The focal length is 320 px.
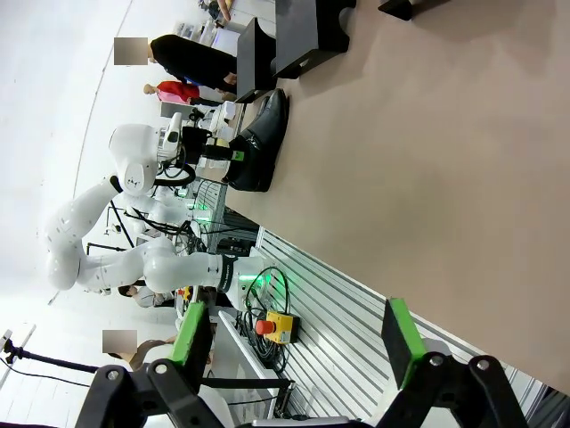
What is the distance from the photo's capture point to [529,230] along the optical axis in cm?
21.8

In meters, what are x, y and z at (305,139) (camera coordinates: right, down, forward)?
(0.040, -0.168, 0.657)

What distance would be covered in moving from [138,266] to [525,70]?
3.267 ft

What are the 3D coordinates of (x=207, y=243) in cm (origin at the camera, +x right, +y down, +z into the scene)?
(-52.4, 15.7, 210.2)

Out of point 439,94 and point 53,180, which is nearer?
point 439,94

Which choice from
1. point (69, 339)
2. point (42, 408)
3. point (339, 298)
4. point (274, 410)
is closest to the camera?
point (339, 298)

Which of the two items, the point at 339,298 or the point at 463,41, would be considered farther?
the point at 339,298

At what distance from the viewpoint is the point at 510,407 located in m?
0.065

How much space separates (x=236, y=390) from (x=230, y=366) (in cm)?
23.4

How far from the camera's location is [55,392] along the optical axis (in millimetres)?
2187

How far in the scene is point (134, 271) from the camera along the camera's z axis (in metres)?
0.895

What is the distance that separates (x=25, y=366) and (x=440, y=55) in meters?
3.722

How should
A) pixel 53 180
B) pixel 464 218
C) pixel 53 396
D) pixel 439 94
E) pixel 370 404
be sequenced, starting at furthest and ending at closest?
pixel 53 180 → pixel 53 396 → pixel 370 404 → pixel 439 94 → pixel 464 218

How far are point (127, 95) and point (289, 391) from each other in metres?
5.260

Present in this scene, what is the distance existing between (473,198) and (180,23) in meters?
6.069

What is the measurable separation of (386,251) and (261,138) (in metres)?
0.476

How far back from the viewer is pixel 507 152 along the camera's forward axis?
246 millimetres

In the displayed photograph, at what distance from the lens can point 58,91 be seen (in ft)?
13.273

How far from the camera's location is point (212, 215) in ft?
6.867

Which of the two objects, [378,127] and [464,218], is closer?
[464,218]

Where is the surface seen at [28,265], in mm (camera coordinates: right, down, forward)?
(-4179, 730, 4008)

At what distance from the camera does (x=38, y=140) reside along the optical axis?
3.986 m

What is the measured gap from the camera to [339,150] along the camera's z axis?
52.6 cm
